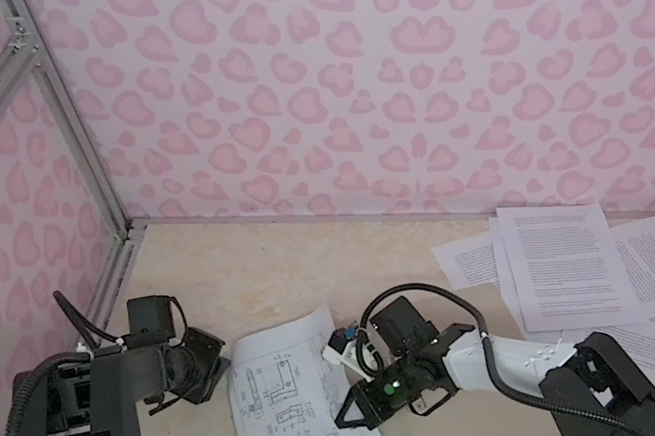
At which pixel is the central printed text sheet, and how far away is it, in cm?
(567, 271), 115.1 cm
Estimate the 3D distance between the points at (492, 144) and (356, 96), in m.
0.266
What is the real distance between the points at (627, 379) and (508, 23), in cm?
61.5
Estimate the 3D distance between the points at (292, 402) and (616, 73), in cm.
74.9
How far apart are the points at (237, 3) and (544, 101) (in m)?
0.527
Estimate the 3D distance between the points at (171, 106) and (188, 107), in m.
0.028
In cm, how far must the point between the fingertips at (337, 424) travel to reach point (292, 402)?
8.3
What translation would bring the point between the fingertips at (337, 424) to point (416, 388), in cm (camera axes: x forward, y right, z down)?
-8.5, 11.6, -7.0
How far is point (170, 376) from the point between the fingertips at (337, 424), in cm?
27.7
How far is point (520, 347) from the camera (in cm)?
68.6
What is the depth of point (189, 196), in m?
1.227
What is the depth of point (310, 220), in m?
1.248
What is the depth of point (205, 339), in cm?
92.9
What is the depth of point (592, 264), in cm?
115.5
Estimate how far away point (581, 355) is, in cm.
63.0
